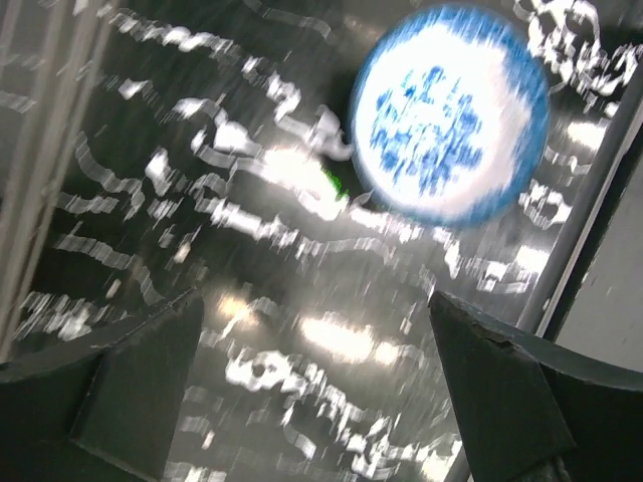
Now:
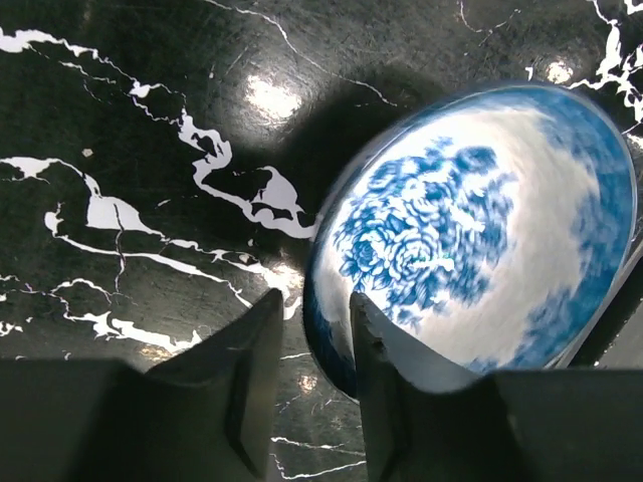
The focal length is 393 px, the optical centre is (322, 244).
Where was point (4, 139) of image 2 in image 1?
[180, 89]
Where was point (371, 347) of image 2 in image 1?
on the gripper
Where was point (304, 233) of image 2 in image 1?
[344, 154]
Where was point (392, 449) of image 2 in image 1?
on the gripper
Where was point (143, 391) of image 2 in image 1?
on the gripper
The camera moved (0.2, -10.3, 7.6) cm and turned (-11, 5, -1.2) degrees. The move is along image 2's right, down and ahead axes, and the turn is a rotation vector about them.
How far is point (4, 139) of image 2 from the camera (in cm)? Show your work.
Same point in image 1: (180, 89)
Lens distortion: small
Without the rotation = (180, 89) rotated by (11, -5, 1.2) degrees = (127, -19)
Disparity in y = -19 - 139 = -158 px
Pixels from centre = -19 - 244 = -263 px
Depth = (focal length * move down - pixels from centre * move ahead) / disparity = (393 * (-10.3) - (-263) * 7.6) / (-158) = (-4047.9 - (-1998.8)) / (-158) = -2049.1 / (-158) = 13.0 cm
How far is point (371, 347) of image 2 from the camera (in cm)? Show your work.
Same point in image 1: it moves with the camera, so can't triangulate
Depth by eye: about 10.6 cm
